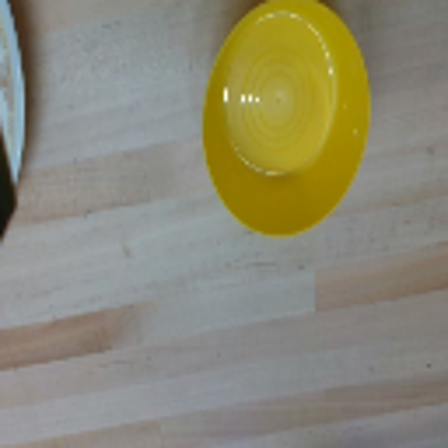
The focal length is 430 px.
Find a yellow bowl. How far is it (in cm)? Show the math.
Pixel: (288, 110)
Edges: (204, 117), (369, 117)
Apparent span = 369 - 204 = 165 px
Physical span ≈ 11.8 cm
Depth = focal length · physical span / apparent span = 430 · 11.8 / 165 = 30.8 cm
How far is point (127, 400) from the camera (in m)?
0.431
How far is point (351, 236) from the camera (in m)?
0.371
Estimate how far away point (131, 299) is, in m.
0.392
